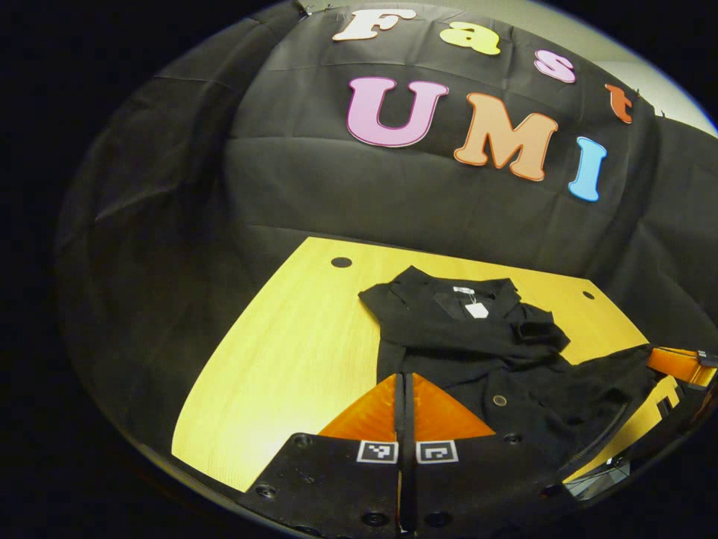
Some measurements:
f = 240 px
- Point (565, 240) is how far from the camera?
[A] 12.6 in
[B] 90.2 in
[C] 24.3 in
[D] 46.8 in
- C
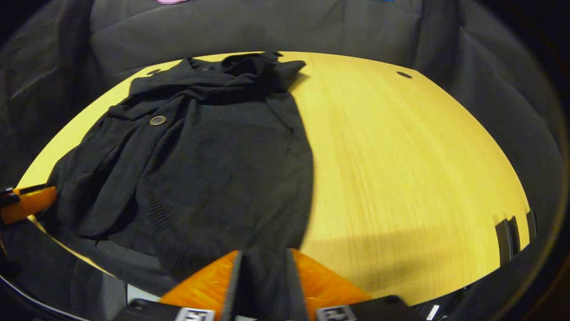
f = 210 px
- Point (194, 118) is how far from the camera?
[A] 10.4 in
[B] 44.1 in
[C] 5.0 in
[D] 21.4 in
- A
